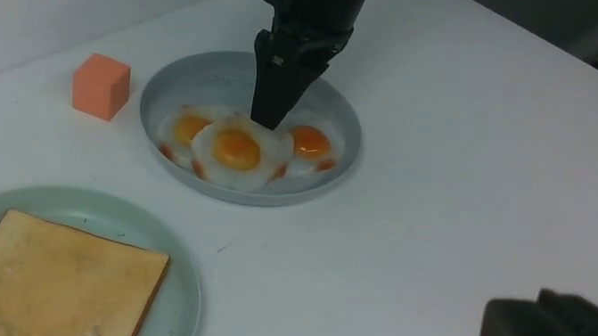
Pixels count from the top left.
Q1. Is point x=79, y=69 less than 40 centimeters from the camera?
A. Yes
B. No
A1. B

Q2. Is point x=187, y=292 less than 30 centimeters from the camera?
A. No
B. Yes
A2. A

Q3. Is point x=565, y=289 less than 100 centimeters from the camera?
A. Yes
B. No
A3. A

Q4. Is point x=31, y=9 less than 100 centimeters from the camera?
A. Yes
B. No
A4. A

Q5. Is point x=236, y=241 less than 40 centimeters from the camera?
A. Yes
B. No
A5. B

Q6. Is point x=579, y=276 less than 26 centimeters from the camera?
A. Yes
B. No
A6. B

